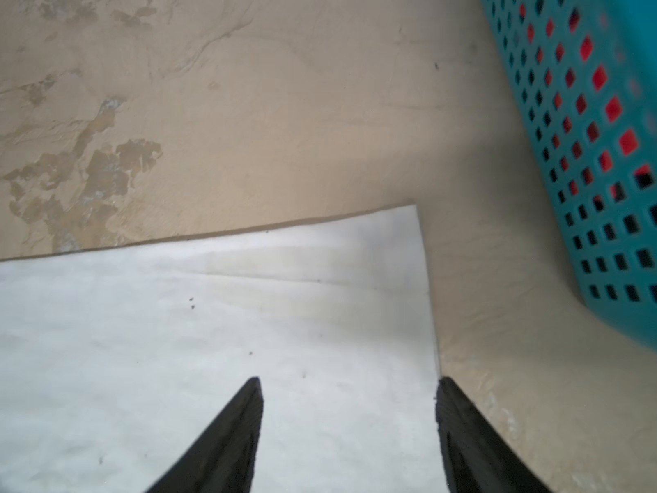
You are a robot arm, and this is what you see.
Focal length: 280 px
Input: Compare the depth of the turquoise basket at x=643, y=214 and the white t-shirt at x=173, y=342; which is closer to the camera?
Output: I'd say the turquoise basket.
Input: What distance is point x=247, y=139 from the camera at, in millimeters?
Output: 192 millimeters from the camera.
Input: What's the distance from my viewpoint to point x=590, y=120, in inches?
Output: Somewhere near 3 inches.
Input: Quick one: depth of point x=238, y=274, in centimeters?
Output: I'd say 18 centimeters.
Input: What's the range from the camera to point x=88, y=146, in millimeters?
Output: 221 millimeters, roughly.
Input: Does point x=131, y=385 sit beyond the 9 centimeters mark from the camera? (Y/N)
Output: Y
